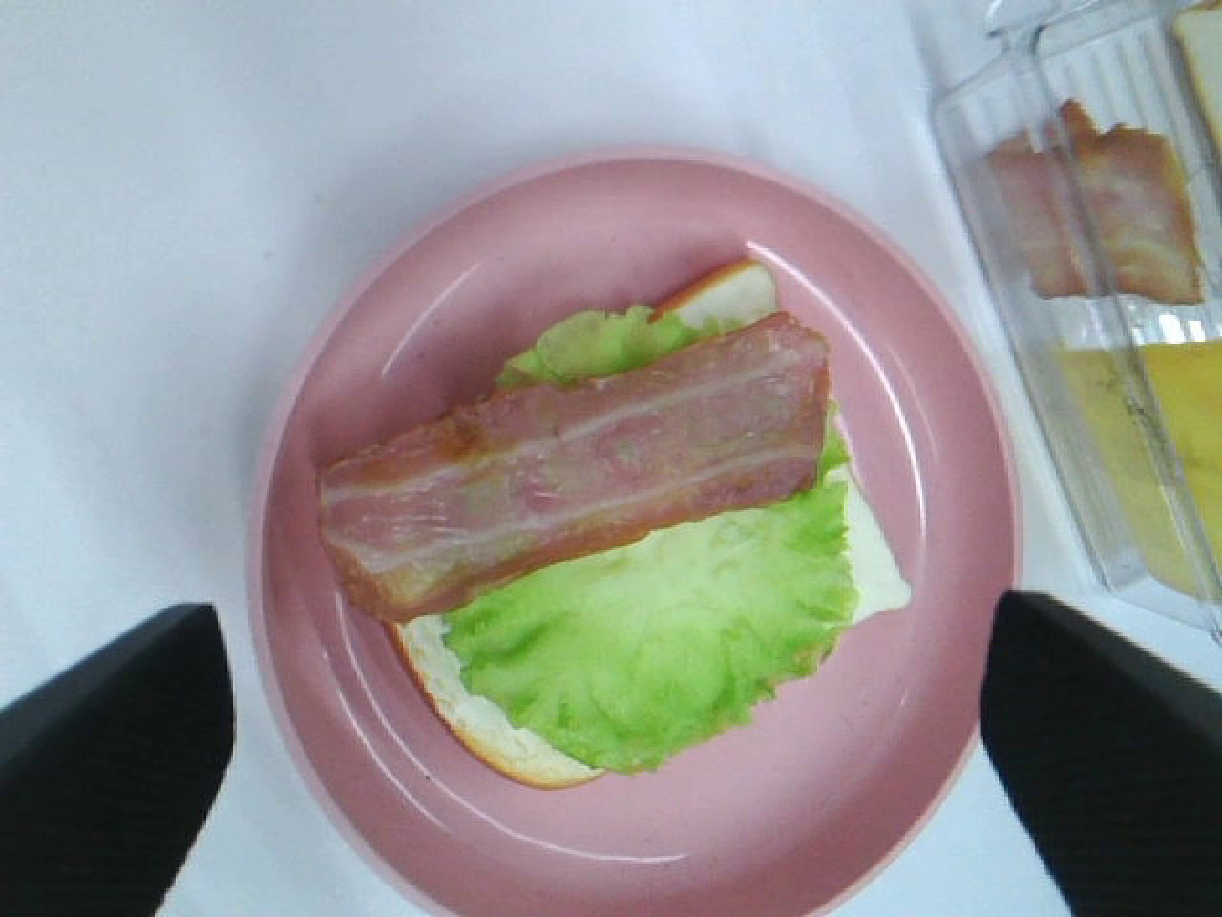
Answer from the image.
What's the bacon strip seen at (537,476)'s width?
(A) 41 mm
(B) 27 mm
A

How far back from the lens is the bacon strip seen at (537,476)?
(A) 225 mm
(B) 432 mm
A

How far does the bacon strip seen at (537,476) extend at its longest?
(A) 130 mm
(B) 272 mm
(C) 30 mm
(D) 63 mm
A

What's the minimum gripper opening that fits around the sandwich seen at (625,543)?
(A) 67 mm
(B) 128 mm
B

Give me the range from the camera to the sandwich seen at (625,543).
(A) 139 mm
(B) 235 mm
B

